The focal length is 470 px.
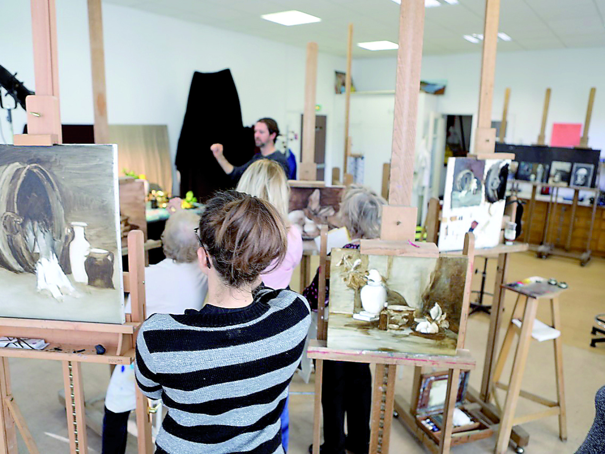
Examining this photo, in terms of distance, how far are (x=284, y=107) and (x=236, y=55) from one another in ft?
3.46

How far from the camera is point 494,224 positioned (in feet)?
7.68

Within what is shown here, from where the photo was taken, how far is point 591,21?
14.9 feet

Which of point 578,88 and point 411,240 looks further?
point 578,88

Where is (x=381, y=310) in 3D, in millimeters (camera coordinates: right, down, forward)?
(264, 280, 1583)

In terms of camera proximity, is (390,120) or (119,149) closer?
(119,149)

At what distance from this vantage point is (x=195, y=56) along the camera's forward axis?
16.7 feet

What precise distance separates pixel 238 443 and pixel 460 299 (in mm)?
865

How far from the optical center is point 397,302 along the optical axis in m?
1.57

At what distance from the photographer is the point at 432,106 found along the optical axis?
7.12 m

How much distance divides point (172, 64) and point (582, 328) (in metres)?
4.45

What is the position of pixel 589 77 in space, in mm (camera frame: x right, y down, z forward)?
(3709, -1931, 6098)

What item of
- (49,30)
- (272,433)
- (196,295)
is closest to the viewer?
(272,433)

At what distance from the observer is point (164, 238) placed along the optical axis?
172cm

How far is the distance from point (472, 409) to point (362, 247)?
143 centimetres

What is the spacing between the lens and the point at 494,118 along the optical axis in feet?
22.6

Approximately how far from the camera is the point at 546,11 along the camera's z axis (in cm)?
416

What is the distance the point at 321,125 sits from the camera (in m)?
7.33

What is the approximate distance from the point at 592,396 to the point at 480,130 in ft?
5.78

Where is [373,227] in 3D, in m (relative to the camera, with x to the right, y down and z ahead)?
(0.31, 0.00, 2.04)

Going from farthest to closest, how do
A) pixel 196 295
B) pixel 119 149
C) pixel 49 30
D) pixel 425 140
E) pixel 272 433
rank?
1. pixel 425 140
2. pixel 119 149
3. pixel 196 295
4. pixel 49 30
5. pixel 272 433

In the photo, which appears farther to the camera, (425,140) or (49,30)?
(425,140)

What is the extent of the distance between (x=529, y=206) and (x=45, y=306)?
609 cm
